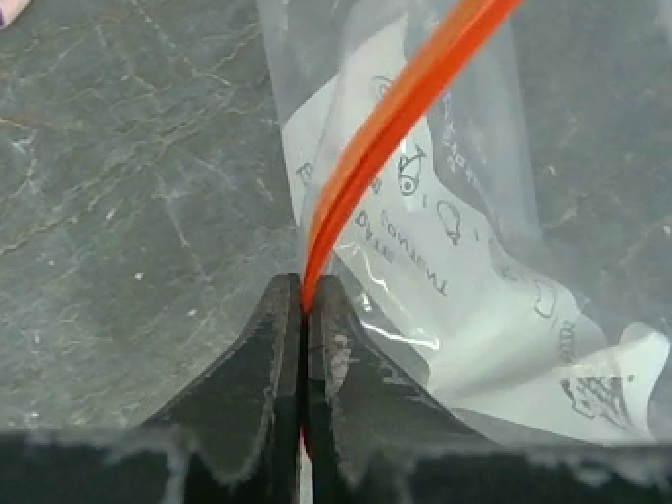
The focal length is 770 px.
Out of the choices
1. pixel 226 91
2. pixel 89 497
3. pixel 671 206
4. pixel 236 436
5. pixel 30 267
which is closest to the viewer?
pixel 89 497

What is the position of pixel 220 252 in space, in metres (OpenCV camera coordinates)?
(-0.048, 0.000, 0.318)

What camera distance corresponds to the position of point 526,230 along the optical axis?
382 mm

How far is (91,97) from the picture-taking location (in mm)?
305

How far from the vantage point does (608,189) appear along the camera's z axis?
407mm

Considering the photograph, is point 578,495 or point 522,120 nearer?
point 578,495

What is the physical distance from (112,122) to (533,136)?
0.210 metres

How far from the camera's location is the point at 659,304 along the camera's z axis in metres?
0.413

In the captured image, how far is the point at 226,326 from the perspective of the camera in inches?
12.40

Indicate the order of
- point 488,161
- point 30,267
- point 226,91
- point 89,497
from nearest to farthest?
point 89,497
point 30,267
point 226,91
point 488,161

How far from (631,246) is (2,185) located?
31.0 centimetres

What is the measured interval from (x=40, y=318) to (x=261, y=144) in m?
0.116

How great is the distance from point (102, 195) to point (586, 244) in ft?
0.794

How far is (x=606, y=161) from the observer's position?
409 millimetres

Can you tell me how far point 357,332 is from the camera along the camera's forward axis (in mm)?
113

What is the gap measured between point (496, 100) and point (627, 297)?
4.89 inches

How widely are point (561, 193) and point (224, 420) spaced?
13.40 inches

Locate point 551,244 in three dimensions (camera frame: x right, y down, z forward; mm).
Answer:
(108, -4, 388)

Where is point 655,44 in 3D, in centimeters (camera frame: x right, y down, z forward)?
(18.4, -12.0, 43.5)

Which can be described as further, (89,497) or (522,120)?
(522,120)

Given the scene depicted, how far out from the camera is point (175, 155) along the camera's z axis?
316 millimetres

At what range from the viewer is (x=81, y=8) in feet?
1.010

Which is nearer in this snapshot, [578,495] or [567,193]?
[578,495]
